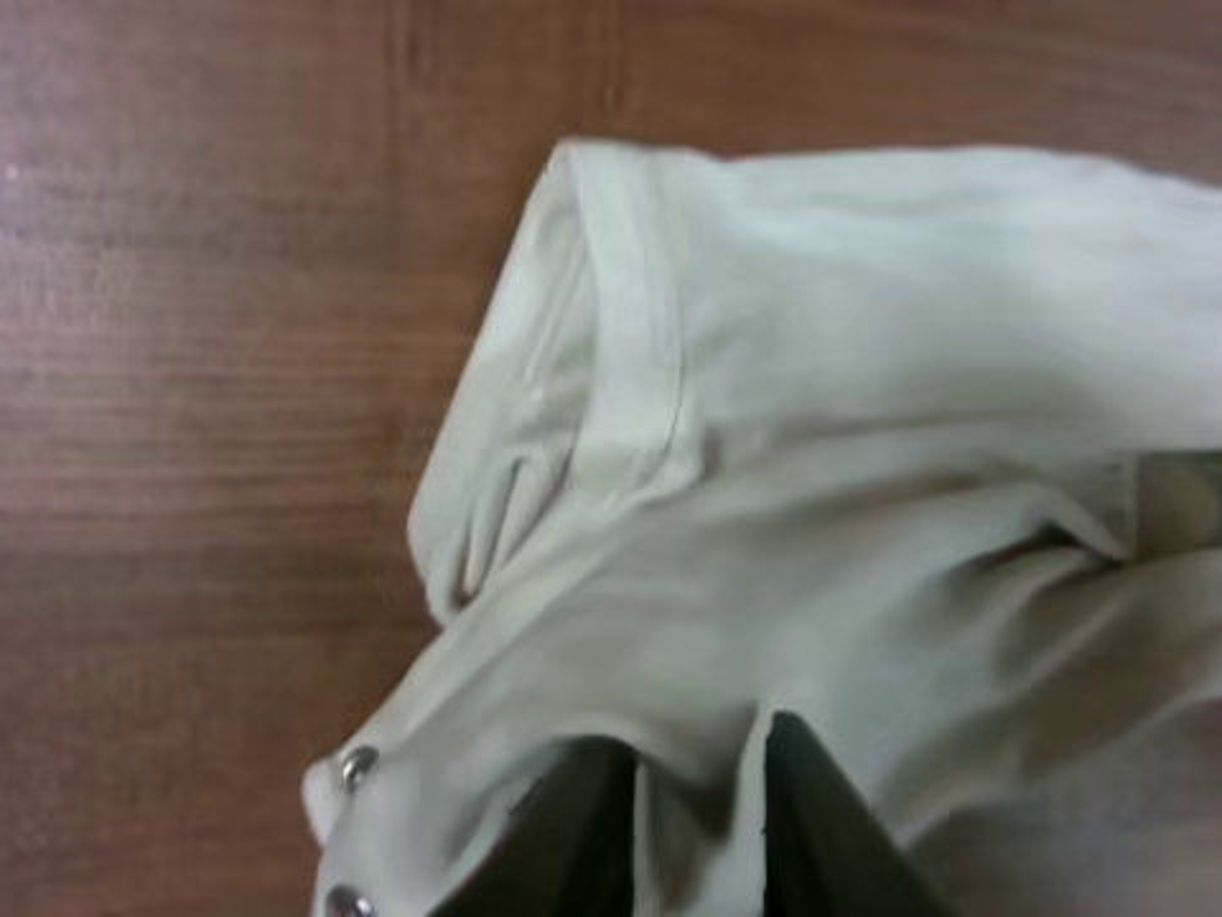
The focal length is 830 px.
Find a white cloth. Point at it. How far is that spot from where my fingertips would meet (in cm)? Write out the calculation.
Where the fingertips would meet: at (698, 753), depth ≈ 9.5 cm
White cloth: at (838, 365), depth ≈ 17.1 cm
Forward = object depth - fingertip depth = 17.1 - 9.5 = 7.6 cm
Right of the fingertips ≈ 2.8 cm
Down from the fingertips ≈ -5.3 cm
Total distance = √(forward² + right² + down²) = √(7.6² + 2.8² + (-5.3)²) = 9.7 cm
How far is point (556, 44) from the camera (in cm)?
14.9
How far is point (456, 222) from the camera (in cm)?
14.9
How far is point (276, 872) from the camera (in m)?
0.159
